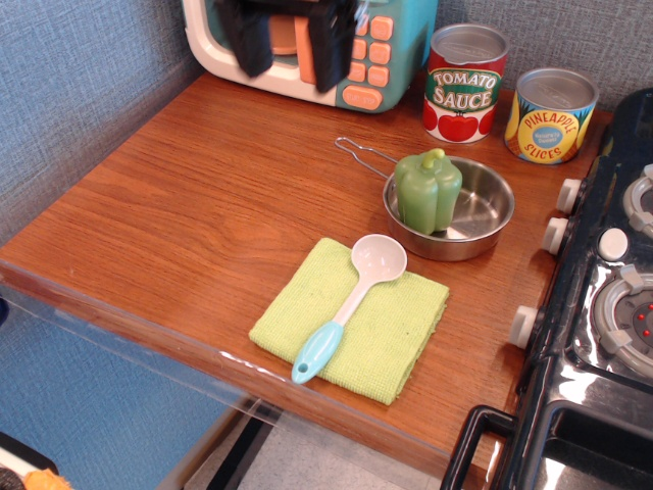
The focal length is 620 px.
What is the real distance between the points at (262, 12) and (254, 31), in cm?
1.9
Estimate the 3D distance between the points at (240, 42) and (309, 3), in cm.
5.4
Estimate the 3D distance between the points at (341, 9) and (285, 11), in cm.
3.8
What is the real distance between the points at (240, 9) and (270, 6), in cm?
1.9
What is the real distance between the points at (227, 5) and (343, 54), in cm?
7.0
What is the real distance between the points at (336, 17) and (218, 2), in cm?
7.6
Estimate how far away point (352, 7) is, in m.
0.314
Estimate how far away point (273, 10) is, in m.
0.343
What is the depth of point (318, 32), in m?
0.323
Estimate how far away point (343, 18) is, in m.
0.321
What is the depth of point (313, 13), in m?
0.317
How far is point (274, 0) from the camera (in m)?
0.338
